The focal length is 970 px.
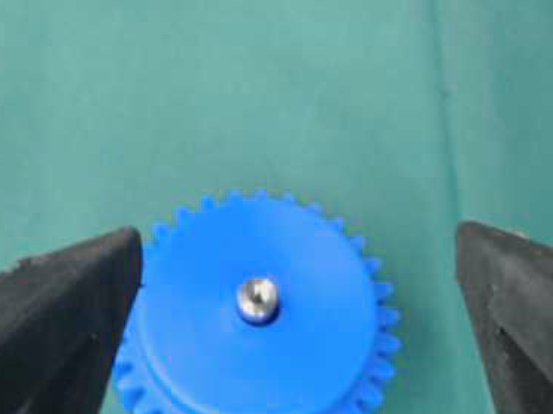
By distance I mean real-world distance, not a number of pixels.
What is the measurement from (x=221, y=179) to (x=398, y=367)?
0.300ft

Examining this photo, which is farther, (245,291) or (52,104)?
(52,104)

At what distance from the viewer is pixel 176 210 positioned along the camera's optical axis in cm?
34.2

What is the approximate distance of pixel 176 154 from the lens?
352 millimetres

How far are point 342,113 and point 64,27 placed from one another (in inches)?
4.33

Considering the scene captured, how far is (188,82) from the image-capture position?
0.365m

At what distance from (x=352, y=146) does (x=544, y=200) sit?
74mm

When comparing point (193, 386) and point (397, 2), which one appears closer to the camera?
point (193, 386)

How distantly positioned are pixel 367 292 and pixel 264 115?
95mm

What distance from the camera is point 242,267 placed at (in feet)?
0.970

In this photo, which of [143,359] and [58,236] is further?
[58,236]

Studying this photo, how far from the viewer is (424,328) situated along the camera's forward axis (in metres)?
0.332

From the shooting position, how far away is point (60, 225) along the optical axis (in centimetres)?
33.6

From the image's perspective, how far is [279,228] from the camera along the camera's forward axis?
0.304 metres

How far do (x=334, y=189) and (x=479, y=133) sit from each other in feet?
0.205

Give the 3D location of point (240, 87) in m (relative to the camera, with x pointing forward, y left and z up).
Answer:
(0.367, 0.013, 0.045)

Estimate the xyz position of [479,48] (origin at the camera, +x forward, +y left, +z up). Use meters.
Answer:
(0.385, -0.081, 0.063)

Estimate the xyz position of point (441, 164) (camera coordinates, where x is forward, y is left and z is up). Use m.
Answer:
(0.360, -0.062, 0.016)

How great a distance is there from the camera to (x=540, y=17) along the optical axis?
1.294 ft

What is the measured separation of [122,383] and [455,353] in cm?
11.5

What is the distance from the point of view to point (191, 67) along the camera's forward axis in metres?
0.368
